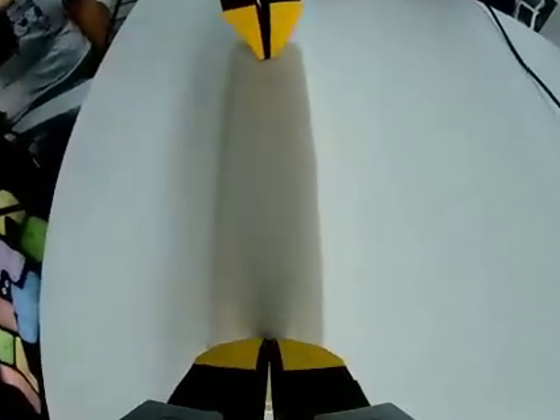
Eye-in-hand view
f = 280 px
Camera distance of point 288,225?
Approx. 5.1 in.

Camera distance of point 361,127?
Approx. 7.7 in.

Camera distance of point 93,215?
Approx. 6.6 in.

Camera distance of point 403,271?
Approx. 6.3 in.

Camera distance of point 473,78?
Approx. 9.0 in.

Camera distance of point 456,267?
Approx. 6.3 in.

